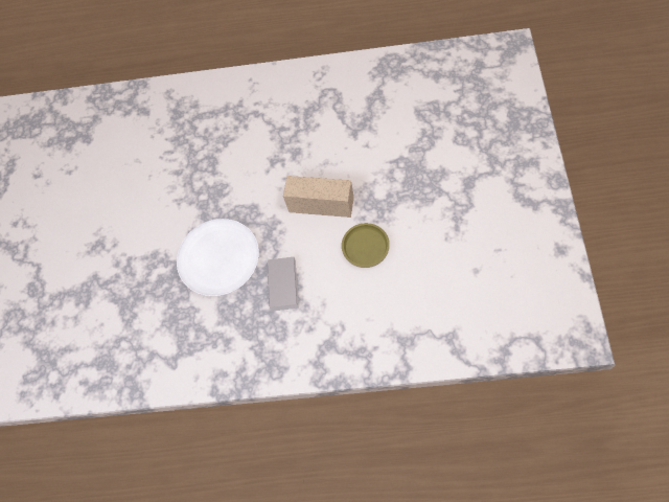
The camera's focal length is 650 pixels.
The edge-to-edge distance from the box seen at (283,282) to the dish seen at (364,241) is 8.1 centimeters.
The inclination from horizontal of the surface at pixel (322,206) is 90°.
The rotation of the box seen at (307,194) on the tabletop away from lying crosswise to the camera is 8°.
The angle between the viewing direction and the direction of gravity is 25°.
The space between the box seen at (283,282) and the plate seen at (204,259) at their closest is 1.7 centimeters.
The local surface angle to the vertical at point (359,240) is 90°.
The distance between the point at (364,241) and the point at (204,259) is 27.7 centimeters.
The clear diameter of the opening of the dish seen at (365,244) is 7.3 centimeters.
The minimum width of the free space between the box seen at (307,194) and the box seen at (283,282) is 8.9 centimeters.
